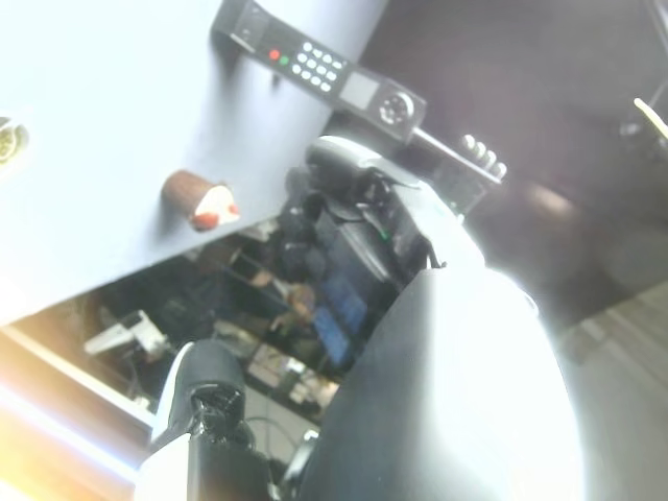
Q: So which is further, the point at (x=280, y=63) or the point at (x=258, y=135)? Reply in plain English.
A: I'd go with the point at (x=258, y=135).
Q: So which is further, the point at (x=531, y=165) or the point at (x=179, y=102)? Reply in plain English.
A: I'd go with the point at (x=531, y=165).
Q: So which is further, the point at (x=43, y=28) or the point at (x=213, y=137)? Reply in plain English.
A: I'd go with the point at (x=213, y=137).
